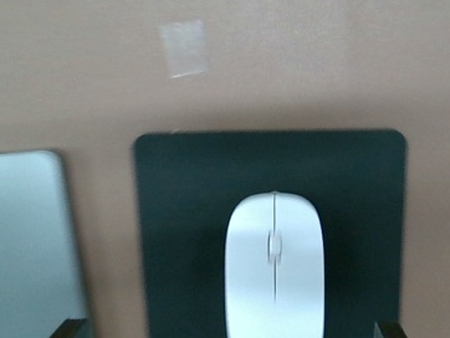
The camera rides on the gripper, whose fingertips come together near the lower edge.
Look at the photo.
Input: Sideways distance, fingertips to the mouse? I need it in m. Tell me briefly.
Output: Just about 0.017 m right.
Input: What's the approach distance from the fingertips to the mouse? I need it in m. Tell me briefly.
Output: Roughly 0.127 m ahead of the tips.
